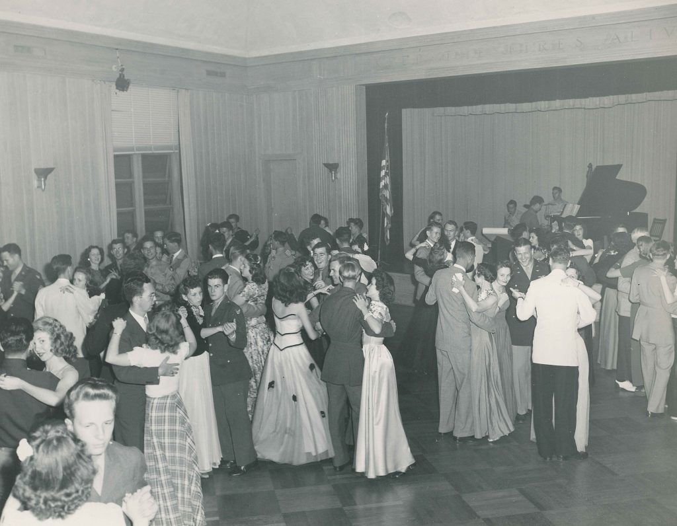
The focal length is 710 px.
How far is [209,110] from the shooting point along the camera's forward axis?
1199 centimetres

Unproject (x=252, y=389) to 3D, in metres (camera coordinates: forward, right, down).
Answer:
(6.02, -0.72, 1.07)

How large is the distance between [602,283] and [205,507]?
4.51 m

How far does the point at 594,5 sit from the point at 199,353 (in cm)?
721

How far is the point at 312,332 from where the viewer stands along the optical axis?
544 cm

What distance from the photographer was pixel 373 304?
5117 mm

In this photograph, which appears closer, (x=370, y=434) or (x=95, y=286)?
(x=370, y=434)

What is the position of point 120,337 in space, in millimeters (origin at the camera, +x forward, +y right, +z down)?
(4395, -1343, 458)

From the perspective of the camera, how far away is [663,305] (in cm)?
607

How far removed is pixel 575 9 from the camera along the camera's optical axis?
370 inches

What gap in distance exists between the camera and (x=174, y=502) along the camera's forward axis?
417 centimetres

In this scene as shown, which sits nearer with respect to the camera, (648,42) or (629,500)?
(629,500)

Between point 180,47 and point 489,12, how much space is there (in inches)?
189

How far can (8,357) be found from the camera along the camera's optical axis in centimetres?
379

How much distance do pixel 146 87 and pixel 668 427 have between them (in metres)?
8.55

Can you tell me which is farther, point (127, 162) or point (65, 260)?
point (127, 162)

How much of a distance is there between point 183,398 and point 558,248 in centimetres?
295

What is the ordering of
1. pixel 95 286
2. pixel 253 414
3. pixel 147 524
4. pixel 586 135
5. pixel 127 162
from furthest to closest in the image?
1. pixel 586 135
2. pixel 127 162
3. pixel 95 286
4. pixel 253 414
5. pixel 147 524

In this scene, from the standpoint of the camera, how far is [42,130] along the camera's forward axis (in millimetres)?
9375

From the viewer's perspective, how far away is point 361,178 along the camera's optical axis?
39.5 ft

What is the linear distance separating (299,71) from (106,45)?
3428 mm

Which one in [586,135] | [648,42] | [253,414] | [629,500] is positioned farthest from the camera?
[586,135]

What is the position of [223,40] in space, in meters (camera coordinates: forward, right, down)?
(12.01, -1.93, -3.75)
